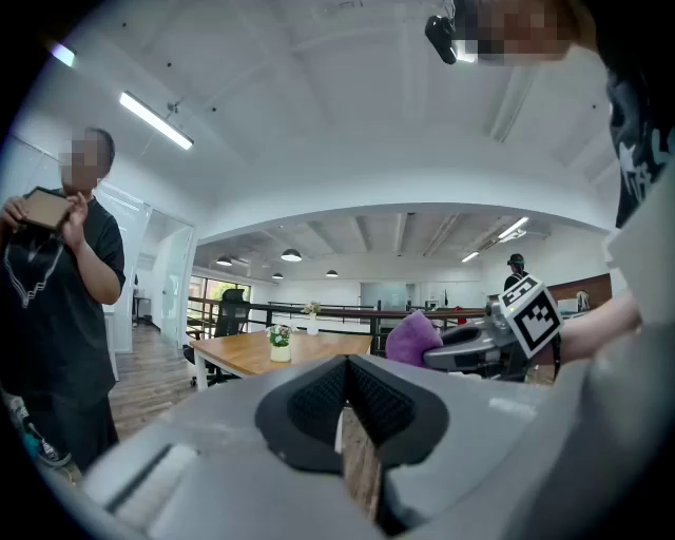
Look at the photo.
0.9 m — is point (229, 328) closer than that to the camera? True or false?
Answer: False
Along the viewing direction, how far away is point (226, 311)? Use m.
Answer: 1.64
From where the camera sits, does point (413, 332) lie nearer than point (420, 174)? True or false?
Answer: True
In this image, which is closer: point (327, 194) or point (462, 311)?
Answer: point (462, 311)
Using depth, how far is point (413, 332) from point (229, 328)? Use m.
Answer: 2.03
